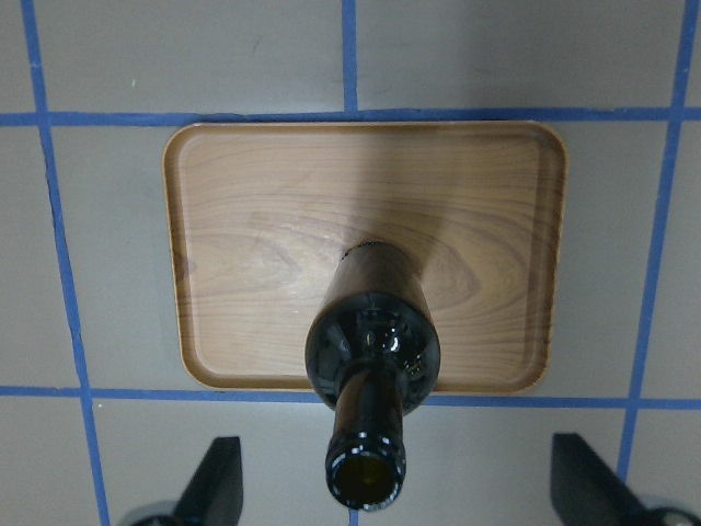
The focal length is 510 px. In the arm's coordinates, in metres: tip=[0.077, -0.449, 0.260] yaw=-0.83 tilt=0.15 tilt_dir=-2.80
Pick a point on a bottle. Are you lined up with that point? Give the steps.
Bottle: at (374, 350)
Spot straight below the gripper: (389, 343)
Error right in the picture ≈ -0.007 m
Error up in the picture ≈ -0.003 m
Picture right, in the arm's axes = (cos(yaw), sin(yaw)) = (cos(-0.83), sin(-0.83)) = (0.675, -0.738)
Picture up, in the arm's axes = (-sin(yaw), cos(yaw)) = (0.738, 0.675)
Move = error right × picture right + error up × picture up = -0.007 × (0.675, -0.738) + (-0.003) × (0.738, 0.675) = (-0.007, 0.003) m
Target = tip + move = (0.077, -0.449) + (-0.007, 0.003) = (0.070, -0.446) m
Distance to move = √((-0.007)² + 0.003²) = 0.008 m
Lined up (within 0.02 m)? 0.008 < 0.02, so yes
